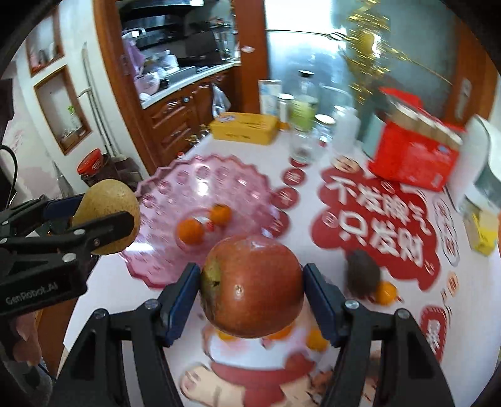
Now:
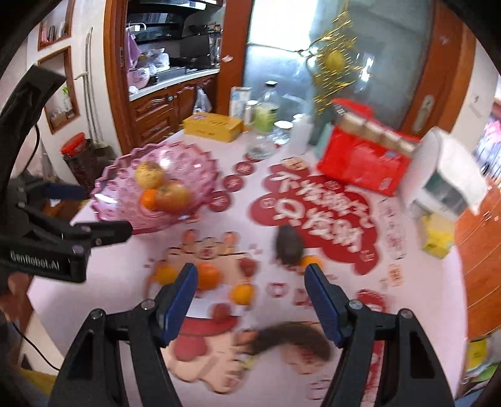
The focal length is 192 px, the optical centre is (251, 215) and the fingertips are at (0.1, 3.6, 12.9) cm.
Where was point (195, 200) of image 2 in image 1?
[250, 227]
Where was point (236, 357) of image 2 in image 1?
[312, 399]
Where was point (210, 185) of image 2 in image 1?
[266, 206]
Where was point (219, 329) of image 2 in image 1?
[293, 375]
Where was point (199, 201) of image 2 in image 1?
[255, 227]
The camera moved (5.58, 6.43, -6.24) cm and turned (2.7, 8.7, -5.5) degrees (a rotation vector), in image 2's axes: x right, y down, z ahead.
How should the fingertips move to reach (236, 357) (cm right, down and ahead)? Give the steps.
Same point in image 1: (312, 399)
Lens distortion: too large to triangulate
Depth by eye ≈ 22.1 cm
Right of the camera ≈ -2.1 cm
Down from the camera ≈ 20.5 cm
From the fingertips = (right, down, depth) − fingertips = (-2.1, 20.5, 22.1) − (0.1, 3.6, 12.9) = (-2.2, 16.9, 9.2) cm
If I closed now, would that point be between the fingertips? no
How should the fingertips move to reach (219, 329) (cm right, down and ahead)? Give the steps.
Same point in image 1: (293, 375)
Lens distortion: too large to triangulate
Depth by eye ≈ 24.7 cm
Right of the camera ≈ -4.7 cm
Down from the camera ≈ 17.0 cm
From the fingertips = (right, down, depth) − fingertips = (-4.7, 17.0, 24.7) − (0.1, 3.6, 12.9) = (-4.8, 13.4, 11.8) cm
If I closed now, would that point be between the fingertips? no
